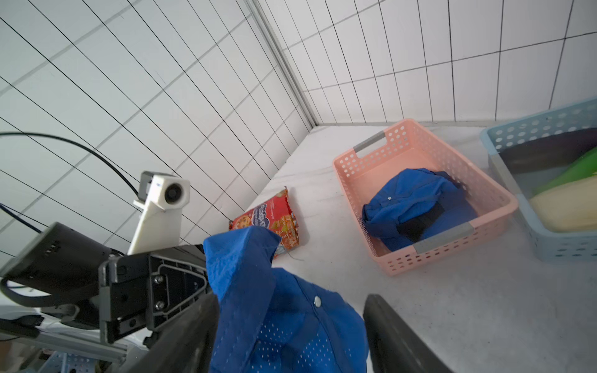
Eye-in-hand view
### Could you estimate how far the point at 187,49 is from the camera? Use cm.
Relative to the camera, the point at 187,49 sits at a depth of 60.6 cm.

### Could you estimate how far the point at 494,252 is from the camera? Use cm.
Relative to the camera, the point at 494,252 sits at a depth of 33.1 cm.

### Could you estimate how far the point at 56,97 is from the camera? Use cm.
Relative to the camera, the point at 56,97 sits at a depth of 46.9 cm.

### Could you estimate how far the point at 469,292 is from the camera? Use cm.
Relative to the camera, the point at 469,292 sits at a depth of 31.7 cm.

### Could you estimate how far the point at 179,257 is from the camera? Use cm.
Relative to the camera, the point at 179,257 sits at a depth of 19.2 cm.

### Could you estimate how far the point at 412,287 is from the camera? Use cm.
Relative to the camera, the point at 412,287 sits at a depth of 36.0 cm.

